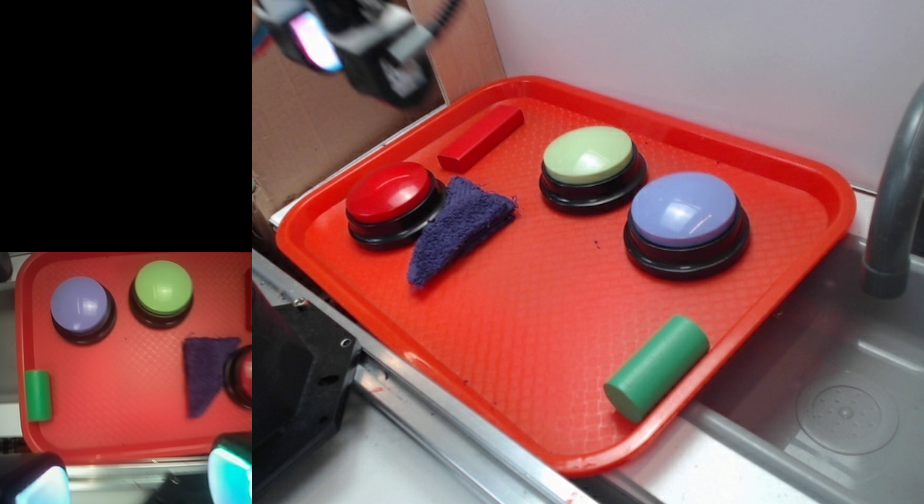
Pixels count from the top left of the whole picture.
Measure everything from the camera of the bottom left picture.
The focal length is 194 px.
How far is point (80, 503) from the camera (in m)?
0.243
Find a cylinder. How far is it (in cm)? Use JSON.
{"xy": [38, 395], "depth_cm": 22.9}
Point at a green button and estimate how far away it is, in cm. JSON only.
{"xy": [162, 291], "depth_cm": 22.9}
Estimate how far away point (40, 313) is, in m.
0.258
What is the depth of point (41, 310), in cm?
25.8
